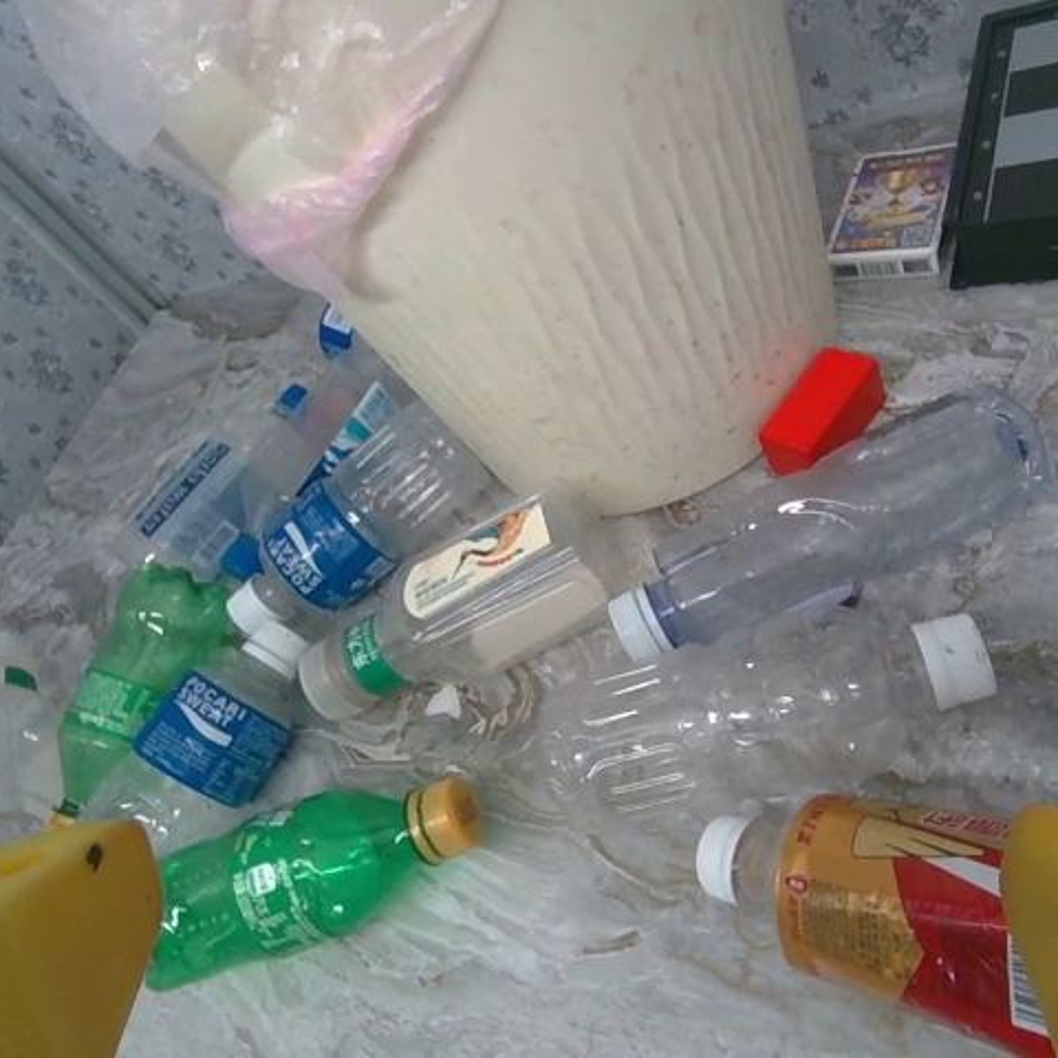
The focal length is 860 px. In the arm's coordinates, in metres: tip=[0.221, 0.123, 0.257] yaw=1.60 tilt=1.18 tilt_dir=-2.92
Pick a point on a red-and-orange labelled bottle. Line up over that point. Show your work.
Red-and-orange labelled bottle: pixel (900, 904)
Spot straight below the gripper: below the picture
Error right in the picture ≈ 0.014 m
Error up in the picture ≈ 0.041 m
Picture right, in the arm's axes = (cos(yaw), sin(yaw)) = (cos(1.60), sin(1.60)) = (-0.029, 1.000)
Picture up, in the arm's axes = (-sin(yaw), cos(yaw)) = (-1.000, -0.029)
Move = error right × picture right + error up × picture up = 0.014 × (-0.029, 1.000) + 0.041 × (-1.000, -0.029) = (-0.041, 0.013) m
New position = tip + move = (0.221, 0.123) + (-0.041, 0.013) = (0.180, 0.136) m
Distance to move = √((-0.041)² + 0.013²) = 0.043 m
Lined up to begin with (within 0.02 m)? 0.043 ≥ 0.02, so no
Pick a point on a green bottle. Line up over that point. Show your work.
Green bottle: pixel (283, 893)
Spot straight below the gripper: below the picture
Error right in the picture ≈ -0.215 m
Error up in the picture ≈ 0.077 m
Picture right, in the arm's axes = (cos(yaw), sin(yaw)) = (cos(1.60), sin(1.60)) = (-0.029, 1.000)
Picture up, in the arm's axes = (-sin(yaw), cos(yaw)) = (-1.000, -0.029)
Move = error right × picture right + error up × picture up = -0.215 × (-0.029, 1.000) + 0.077 × (-1.000, -0.029) = (-0.071, -0.217) m
New position = tip + move = (0.221, 0.123) + (-0.071, -0.217) = (0.150, -0.094) m
Distance to move = √((-0.071)² + (-0.217)²) = 0.228 m
Lined up to begin with (within 0.02 m)? 0.228 ≥ 0.02, so no
